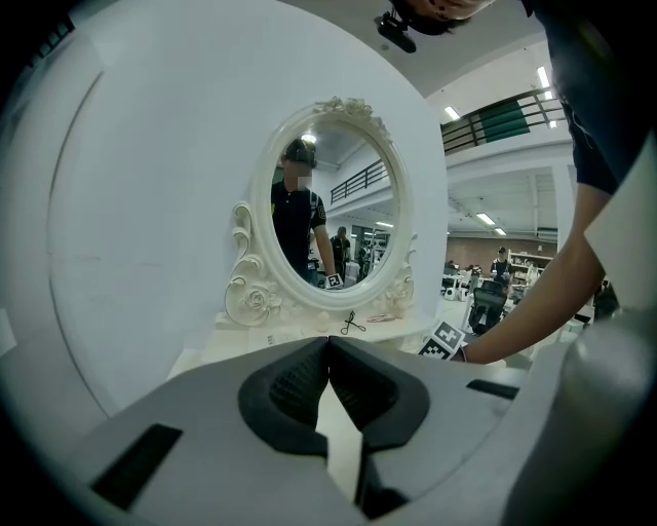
Looking through the camera, the spot at x=410, y=270 is about 59cm away.
The spot at x=195, y=165 has a depth from the camera of 29cm.
Comparing the spot at x=257, y=335 and the spot at x=419, y=139, the more distant object is the spot at x=419, y=139.
Seen from the camera, the spot at x=227, y=332 lies at a depth of 35cm.
The spot at x=419, y=139 and the spot at x=365, y=258 are 69cm apart.
In this image, the depth of the spot at x=365, y=258 is roughly 56cm.
